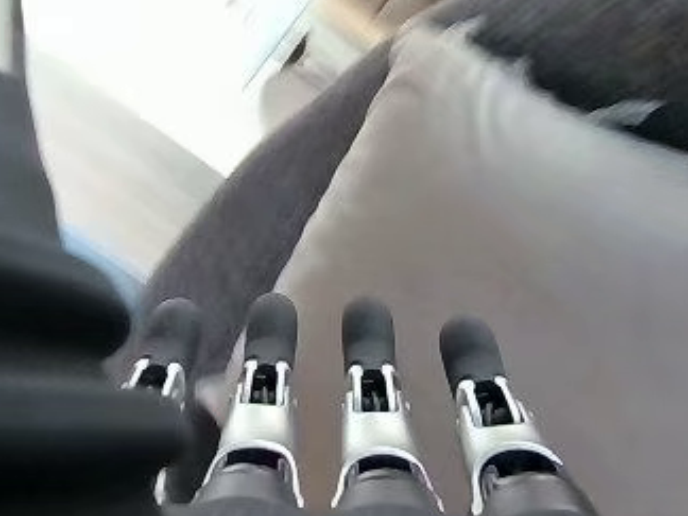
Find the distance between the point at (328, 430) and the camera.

Around 42.8 centimeters.

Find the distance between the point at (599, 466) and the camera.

Around 35.7 centimeters.

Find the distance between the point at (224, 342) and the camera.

Around 62.4 centimeters.

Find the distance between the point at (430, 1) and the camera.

Around 203.4 centimeters.

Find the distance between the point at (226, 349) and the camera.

Around 62.4 centimeters.

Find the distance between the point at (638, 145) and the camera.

Around 41.6 centimeters.

